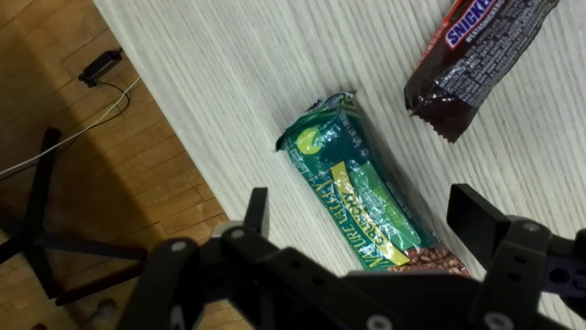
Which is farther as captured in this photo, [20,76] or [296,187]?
[20,76]

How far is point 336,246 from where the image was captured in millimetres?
213

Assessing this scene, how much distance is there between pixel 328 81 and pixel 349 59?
0.01 metres

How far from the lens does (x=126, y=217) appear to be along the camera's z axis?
118.9cm

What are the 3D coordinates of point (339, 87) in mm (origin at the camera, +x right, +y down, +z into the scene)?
(23, -39, 179)

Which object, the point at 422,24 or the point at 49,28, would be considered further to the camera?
the point at 49,28

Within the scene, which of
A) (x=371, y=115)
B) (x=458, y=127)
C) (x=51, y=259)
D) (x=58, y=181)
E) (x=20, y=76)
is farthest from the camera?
(x=51, y=259)

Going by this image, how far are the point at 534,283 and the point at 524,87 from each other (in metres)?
0.12

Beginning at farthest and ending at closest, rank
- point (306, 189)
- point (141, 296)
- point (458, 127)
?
1. point (306, 189)
2. point (458, 127)
3. point (141, 296)

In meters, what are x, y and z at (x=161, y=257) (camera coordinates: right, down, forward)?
(-0.040, 0.029, 0.100)

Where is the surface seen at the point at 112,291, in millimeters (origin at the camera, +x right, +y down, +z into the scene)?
(-741, 526, 1348)

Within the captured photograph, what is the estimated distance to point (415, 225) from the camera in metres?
0.17

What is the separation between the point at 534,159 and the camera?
172 mm

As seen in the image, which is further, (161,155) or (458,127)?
(161,155)

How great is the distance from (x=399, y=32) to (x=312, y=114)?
58 mm

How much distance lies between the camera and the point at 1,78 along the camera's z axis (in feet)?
3.57

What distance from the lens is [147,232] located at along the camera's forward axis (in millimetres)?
1192

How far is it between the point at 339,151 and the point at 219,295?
8.8 centimetres

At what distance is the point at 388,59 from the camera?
16.9 cm

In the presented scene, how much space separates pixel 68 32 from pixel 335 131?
3.694 ft

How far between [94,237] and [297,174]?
4.353ft

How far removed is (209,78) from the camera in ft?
0.62

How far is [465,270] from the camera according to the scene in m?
0.19
